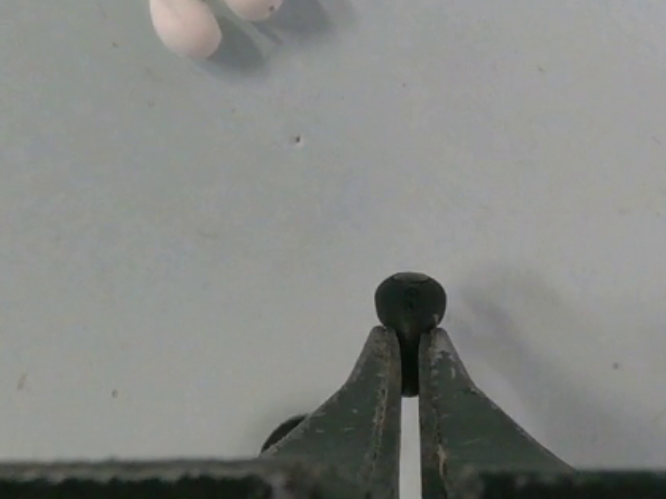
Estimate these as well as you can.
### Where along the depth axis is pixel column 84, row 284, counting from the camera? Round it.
6in.

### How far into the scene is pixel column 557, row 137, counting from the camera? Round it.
7in.

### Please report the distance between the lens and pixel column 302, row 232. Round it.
7in.

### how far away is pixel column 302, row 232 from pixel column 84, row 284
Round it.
2in.

